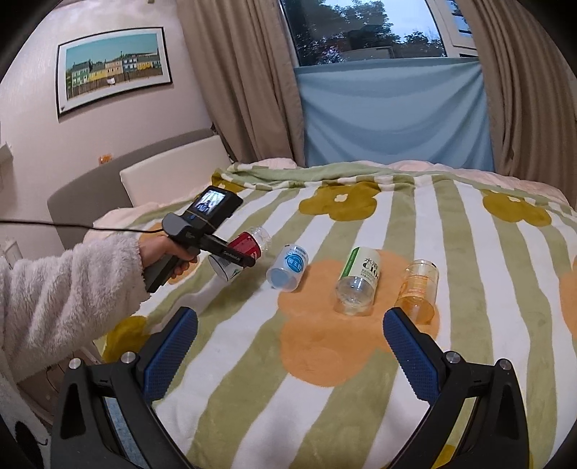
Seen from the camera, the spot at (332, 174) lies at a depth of 77.8 centimetres.
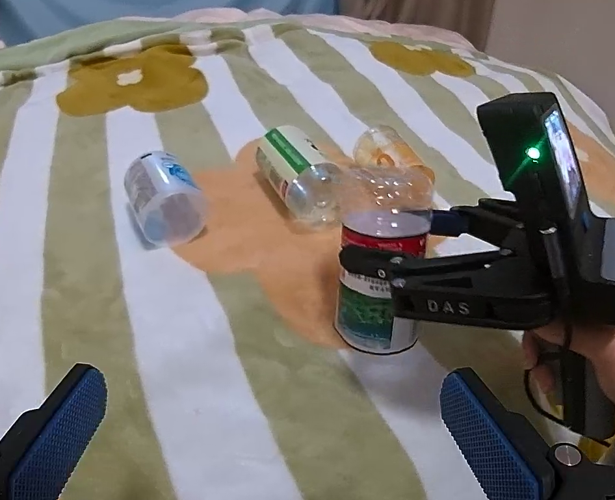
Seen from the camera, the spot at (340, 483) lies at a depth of 20.9 centimetres.
